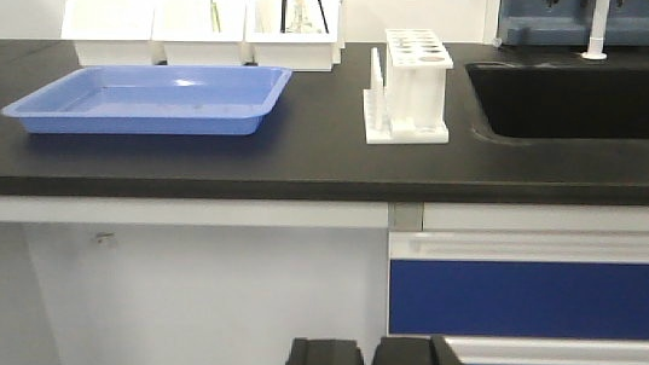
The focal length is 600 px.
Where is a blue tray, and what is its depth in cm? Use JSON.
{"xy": [114, 98], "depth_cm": 91.0}
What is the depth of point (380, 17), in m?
1.263
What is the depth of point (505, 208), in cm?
64.5
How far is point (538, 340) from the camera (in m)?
0.729
